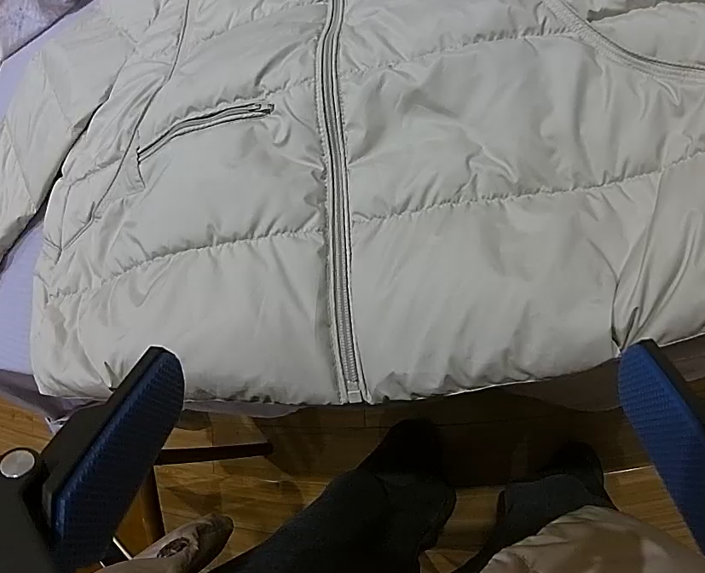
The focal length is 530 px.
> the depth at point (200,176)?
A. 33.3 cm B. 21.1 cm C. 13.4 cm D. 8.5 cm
A
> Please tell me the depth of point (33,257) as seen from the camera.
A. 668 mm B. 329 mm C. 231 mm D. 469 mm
D
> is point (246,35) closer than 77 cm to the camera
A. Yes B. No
A
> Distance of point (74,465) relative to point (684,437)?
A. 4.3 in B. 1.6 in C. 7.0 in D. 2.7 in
A
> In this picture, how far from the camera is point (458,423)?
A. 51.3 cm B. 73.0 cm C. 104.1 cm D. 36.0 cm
C
